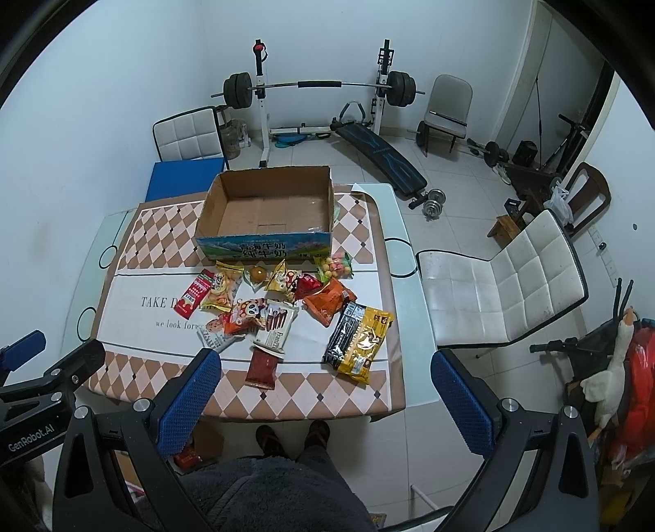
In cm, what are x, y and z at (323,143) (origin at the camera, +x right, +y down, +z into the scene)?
(-1.9, -132.0, 221.7)

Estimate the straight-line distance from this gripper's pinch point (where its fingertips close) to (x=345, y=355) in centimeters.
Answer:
45.1

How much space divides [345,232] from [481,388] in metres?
0.67

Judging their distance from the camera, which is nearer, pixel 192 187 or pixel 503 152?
pixel 192 187

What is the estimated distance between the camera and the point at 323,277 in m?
0.66

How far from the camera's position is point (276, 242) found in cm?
62.0

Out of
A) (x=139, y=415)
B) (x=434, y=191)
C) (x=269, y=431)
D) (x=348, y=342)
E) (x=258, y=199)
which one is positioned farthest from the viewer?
(x=434, y=191)

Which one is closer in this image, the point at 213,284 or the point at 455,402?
the point at 455,402

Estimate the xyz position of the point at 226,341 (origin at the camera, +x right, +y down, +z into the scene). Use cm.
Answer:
(-24.9, 15.7, 58.5)

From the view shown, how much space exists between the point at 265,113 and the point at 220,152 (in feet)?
3.06

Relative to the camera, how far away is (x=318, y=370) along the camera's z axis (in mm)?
571

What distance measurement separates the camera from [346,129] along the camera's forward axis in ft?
6.42

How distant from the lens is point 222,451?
1.06 metres

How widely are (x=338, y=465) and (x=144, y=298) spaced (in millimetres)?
1176

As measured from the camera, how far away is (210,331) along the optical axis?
59.4 cm

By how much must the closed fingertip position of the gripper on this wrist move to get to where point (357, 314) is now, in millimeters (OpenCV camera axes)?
(77, 50, 475)

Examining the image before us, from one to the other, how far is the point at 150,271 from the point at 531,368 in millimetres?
2173

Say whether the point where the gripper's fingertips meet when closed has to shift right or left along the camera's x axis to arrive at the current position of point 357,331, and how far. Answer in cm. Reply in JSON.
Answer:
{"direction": "right", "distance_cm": 7.4}

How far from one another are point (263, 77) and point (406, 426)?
260.8 cm

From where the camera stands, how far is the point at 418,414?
115.8 centimetres

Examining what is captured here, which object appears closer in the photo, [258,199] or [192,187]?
[258,199]

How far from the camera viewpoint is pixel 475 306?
0.96 metres

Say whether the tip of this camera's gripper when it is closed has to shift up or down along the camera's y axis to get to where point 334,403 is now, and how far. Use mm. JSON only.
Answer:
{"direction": "down", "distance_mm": 254}

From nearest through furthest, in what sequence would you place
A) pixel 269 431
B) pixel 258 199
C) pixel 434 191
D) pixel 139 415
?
pixel 139 415
pixel 258 199
pixel 269 431
pixel 434 191

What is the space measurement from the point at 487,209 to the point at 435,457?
2.00 meters

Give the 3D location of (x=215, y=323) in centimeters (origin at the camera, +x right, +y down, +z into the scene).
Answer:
(-28.6, 11.8, 60.5)

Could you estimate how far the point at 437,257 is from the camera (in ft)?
3.46
